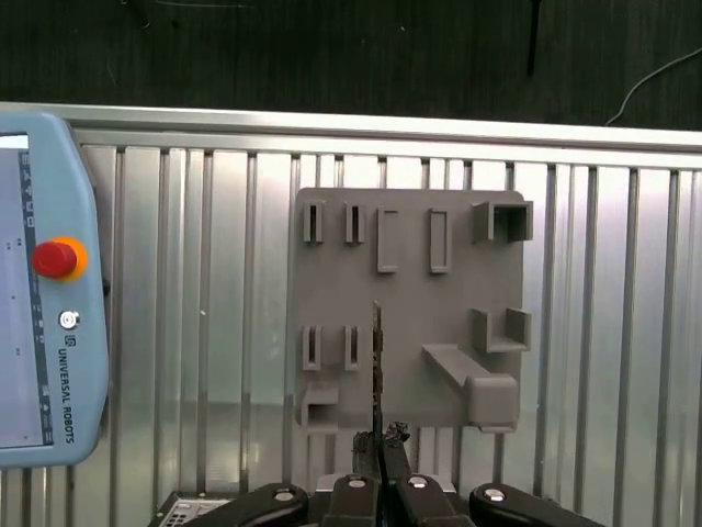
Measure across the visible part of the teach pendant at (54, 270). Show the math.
Actual size: about 28.9 cm
Edge pixels: (54, 115), (54, 464)
Apparent size = 464 - 115 = 349 px
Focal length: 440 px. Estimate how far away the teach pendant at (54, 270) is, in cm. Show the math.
Depth = focal length * actual size / apparent size = 440 * 28.9 / 349 = 36.4 cm
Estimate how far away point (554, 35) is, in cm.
121.7
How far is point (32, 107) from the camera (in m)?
0.384
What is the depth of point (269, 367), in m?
0.399
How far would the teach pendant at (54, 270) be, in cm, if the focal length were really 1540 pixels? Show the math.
Depth = focal length * actual size / apparent size = 1540 * 28.9 / 349 = 127.5 cm
